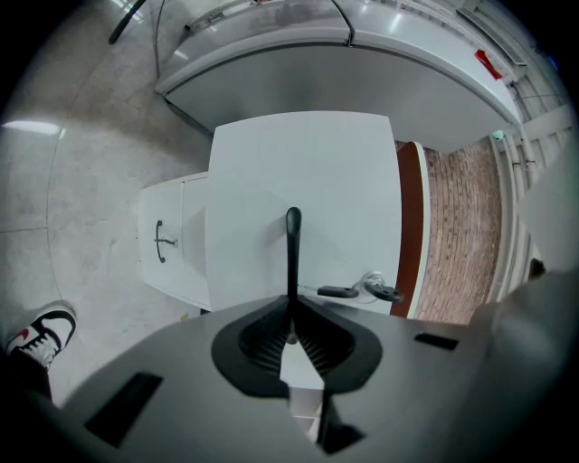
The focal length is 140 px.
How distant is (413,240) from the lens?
0.16 metres

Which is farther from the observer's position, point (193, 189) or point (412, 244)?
point (193, 189)

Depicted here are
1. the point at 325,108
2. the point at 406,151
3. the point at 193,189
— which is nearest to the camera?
the point at 406,151

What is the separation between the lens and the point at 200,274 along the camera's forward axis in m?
0.30

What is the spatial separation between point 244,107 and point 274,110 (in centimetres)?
14.4

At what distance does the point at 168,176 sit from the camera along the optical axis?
47.8cm

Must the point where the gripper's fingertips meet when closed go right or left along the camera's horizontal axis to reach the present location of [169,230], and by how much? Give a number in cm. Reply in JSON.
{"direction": "left", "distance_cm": 34.9}

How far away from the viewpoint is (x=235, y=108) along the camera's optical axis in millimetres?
494

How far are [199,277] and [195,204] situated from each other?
0.599 feet

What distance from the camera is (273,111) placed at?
494 mm

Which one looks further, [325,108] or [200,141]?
[200,141]

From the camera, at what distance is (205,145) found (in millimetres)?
665

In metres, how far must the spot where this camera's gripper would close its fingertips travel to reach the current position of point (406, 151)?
0.27

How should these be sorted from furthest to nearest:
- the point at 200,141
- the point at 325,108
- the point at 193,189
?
the point at 200,141 → the point at 325,108 → the point at 193,189

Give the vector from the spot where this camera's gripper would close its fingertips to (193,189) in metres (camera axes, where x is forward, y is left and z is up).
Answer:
(0.181, 0.248, 0.155)

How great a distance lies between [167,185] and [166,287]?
31.9cm

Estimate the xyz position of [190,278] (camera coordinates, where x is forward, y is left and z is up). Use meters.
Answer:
(0.308, 0.266, -0.129)

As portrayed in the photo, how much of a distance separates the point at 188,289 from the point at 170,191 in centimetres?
28.4

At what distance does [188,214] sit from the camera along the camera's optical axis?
29.7cm

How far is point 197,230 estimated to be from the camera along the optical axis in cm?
29.4

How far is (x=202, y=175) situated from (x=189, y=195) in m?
0.06

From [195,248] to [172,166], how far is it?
0.50 meters

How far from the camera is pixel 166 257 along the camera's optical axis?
32.5 centimetres

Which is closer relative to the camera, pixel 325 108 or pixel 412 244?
pixel 412 244

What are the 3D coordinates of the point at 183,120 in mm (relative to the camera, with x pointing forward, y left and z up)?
(475, 542, 559)

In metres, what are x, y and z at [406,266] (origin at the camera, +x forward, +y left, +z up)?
(0.173, -0.185, -0.057)
